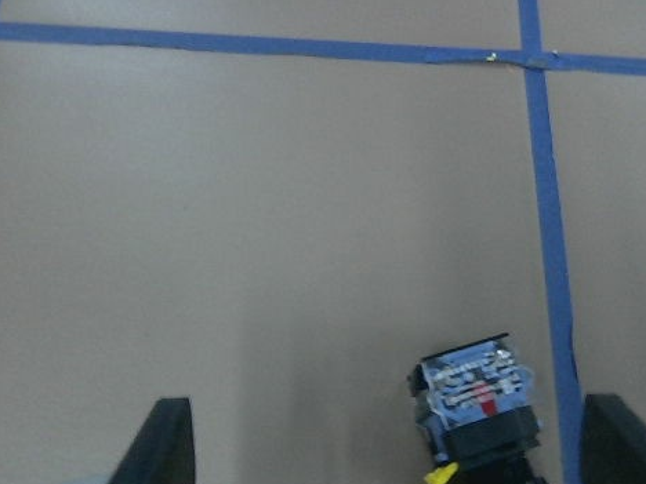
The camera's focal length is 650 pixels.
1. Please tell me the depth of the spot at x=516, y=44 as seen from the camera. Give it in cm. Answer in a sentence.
It's about 29.9 cm away.
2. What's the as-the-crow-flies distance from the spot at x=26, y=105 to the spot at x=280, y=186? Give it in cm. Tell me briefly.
10.9 cm
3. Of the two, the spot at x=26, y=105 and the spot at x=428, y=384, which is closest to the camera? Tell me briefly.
the spot at x=428, y=384
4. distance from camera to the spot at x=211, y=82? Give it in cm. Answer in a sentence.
I'd say 27.9 cm.
